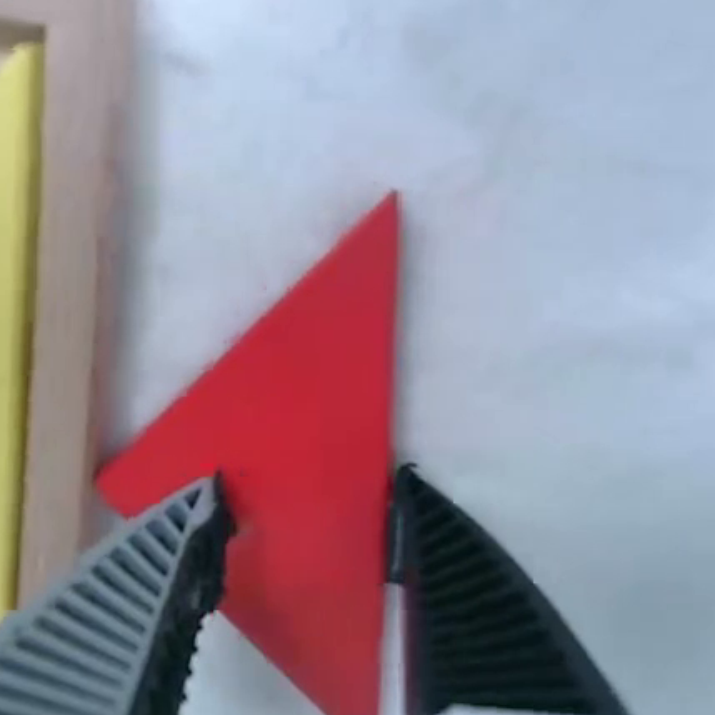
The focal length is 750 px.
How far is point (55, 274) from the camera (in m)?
0.119
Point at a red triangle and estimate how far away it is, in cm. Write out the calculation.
Pixel: (290, 410)
Edge pixels: (111, 461), (387, 473)
Size in the image = √((387 - 111)² + (473 - 461)²) = 276 px
Physical size ≈ 4.8 cm
Depth = focal length · physical size / size in the image = 750 · 4.8 / 276 = 13.0 cm
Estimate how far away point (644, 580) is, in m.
0.124
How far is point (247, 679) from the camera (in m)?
0.141
